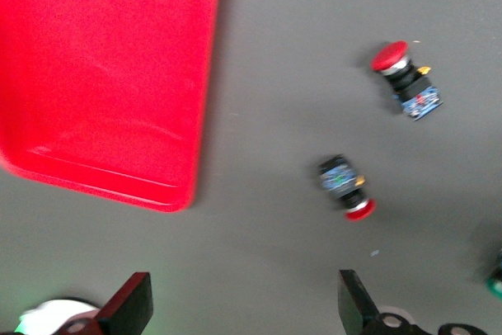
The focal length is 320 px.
Determine whether the red tray @ (105,48) is within 20cm of the end-effector fingertips. True or false?
false
The red-capped button @ (392,52) sideways from the fingers: how far (cm)?
13.4 to the right
In the image, to point at the red-capped button @ (392,52), up or down for the end effector?
up
